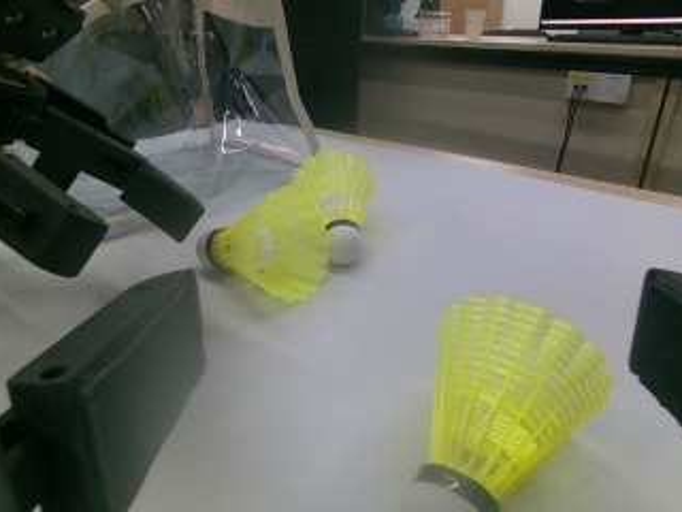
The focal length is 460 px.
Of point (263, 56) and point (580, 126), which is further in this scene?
point (580, 126)

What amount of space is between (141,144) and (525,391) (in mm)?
328

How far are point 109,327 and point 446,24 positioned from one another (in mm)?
1838

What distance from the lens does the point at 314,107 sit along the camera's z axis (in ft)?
4.651

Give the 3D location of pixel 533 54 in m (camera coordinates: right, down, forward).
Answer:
(0.558, -0.582, 1.294)

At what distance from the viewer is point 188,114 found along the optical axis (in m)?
0.380

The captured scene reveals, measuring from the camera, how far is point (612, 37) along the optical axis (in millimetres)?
1288

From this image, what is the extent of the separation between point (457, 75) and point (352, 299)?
55.22 inches

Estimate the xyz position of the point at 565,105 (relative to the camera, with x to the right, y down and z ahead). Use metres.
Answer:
(0.647, -0.433, 1.283)

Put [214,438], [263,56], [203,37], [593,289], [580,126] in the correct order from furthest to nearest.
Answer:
[580,126] → [263,56] → [203,37] → [593,289] → [214,438]

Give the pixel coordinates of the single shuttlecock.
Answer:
[508,397]

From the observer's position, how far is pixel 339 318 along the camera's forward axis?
25.3 centimetres

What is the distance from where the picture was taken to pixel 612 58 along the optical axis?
1164 mm

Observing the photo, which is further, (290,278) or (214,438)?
(290,278)

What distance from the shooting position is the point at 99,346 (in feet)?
0.214

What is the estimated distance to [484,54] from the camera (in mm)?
1389

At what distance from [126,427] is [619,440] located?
18.2cm

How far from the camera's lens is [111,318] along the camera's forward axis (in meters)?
0.073
